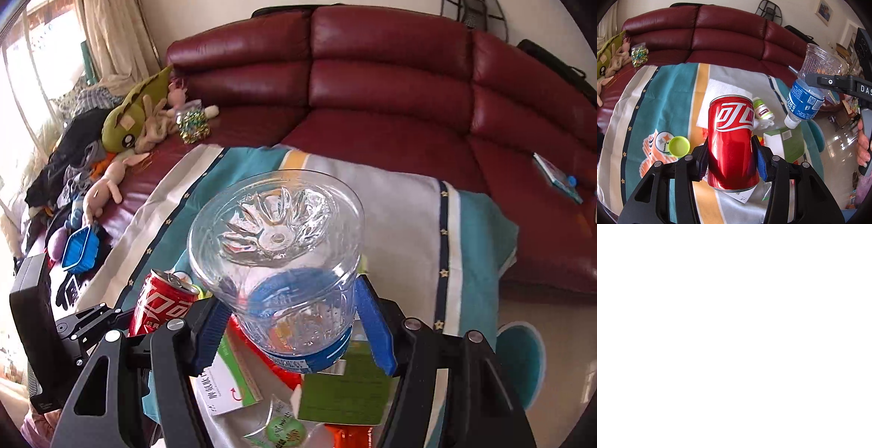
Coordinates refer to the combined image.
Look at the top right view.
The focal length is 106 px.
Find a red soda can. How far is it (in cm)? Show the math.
Pixel: (732, 138)
Endpoints: (708, 143), (751, 143)
Span in the image = 751 - 708 = 43 px
Physical span ≈ 4.1 cm
Distance from the camera = focal length * physical span / span in the image = 106 * 4.1 / 43 = 10.1 cm
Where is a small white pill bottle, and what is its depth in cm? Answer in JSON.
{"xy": [763, 109], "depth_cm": 32.9}
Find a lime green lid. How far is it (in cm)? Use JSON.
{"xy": [679, 146], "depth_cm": 24.4}
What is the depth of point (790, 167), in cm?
6.7
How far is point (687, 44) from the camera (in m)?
0.765
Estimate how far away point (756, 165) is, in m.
0.090
